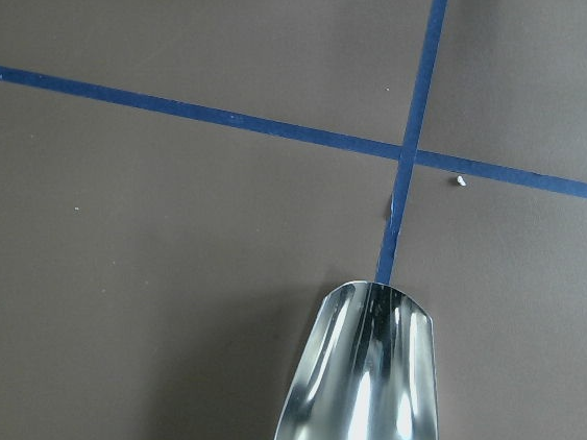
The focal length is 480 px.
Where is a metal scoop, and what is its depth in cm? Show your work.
Pixel: (361, 399)
Edge pixels: (296, 369), (434, 369)
Span in the image = 434 - 296 = 138 px
True span ≈ 8.8 cm
Distance from the camera = focal length · true span / span in the image = 480 · 8.8 / 138 = 30.6 cm
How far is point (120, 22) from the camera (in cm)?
33.5
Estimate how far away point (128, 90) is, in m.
0.333
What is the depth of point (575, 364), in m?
0.320
